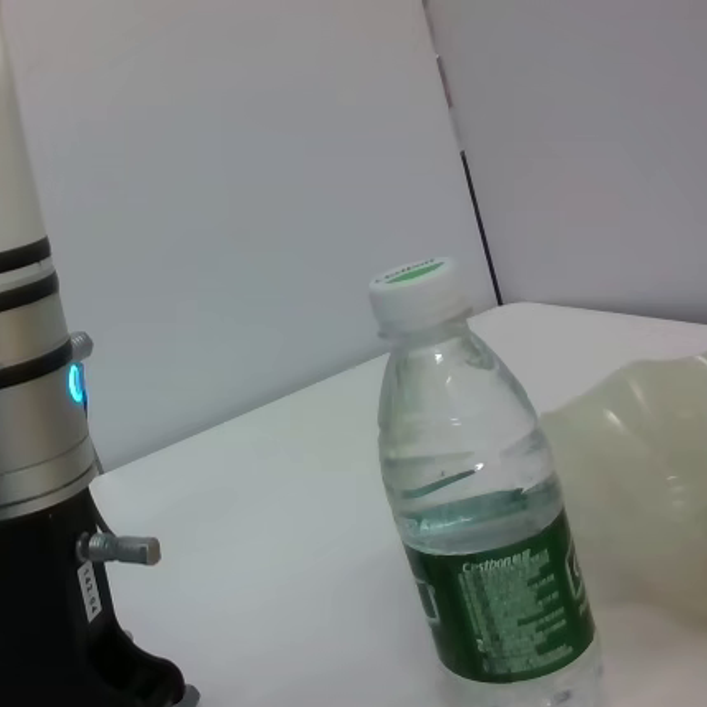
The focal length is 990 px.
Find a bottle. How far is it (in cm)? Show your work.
Pixel: (467, 462)
Edges: (397, 524), (555, 479)
Span in the image = sqrt((555 - 397)^2 + (524 - 479)^2) = 164 px
Actual span: about 5.6 cm
Depth = focal length * actual span / span in the image = 990 * 5.6 / 164 = 33.8 cm
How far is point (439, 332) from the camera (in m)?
0.33
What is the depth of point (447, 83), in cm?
86.4
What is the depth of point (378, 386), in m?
0.81
